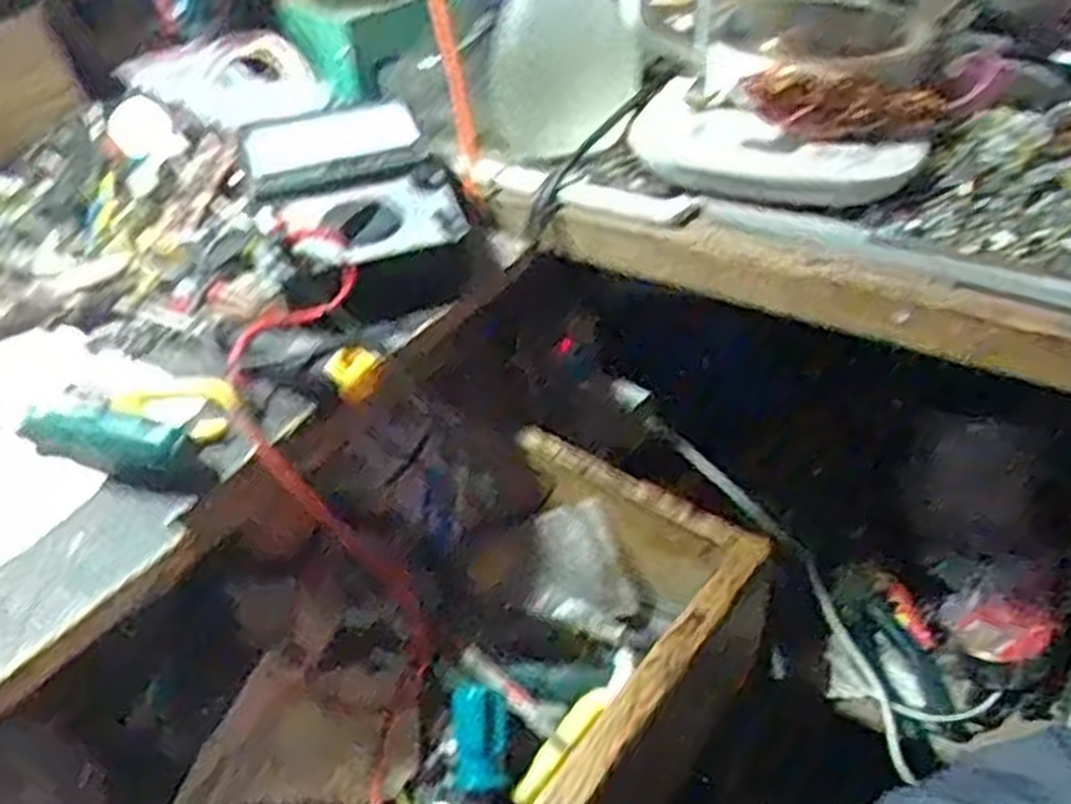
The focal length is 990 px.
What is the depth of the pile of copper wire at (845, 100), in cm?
56.4
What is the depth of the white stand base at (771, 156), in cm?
57.7
